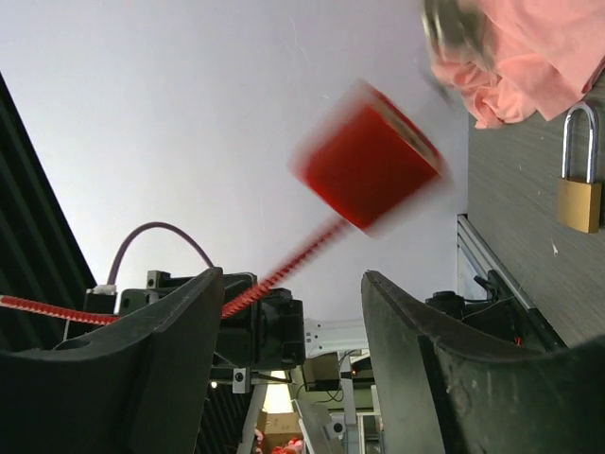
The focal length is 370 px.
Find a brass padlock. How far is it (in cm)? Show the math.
Position in the image: (579, 196)
Endpoints: (577, 230), (586, 104)
Span in pixels = sqrt((586 - 577)^2 + (230 - 104)^2) = 126 px
Real span ≈ 11.2 cm
Depth = focal length * real span / span in pixels = 370 * 11.2 / 126 = 32.9 cm
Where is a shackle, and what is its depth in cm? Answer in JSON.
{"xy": [593, 118], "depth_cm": 31.5}
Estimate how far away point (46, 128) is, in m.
0.83
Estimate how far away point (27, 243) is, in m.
1.99
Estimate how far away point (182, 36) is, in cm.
71.8
